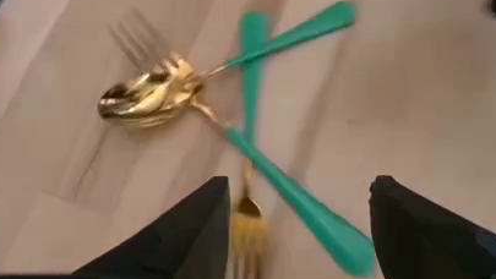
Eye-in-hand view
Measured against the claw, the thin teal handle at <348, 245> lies right.
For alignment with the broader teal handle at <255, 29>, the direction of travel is left.
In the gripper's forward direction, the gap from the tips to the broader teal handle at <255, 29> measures eighteen centimetres.
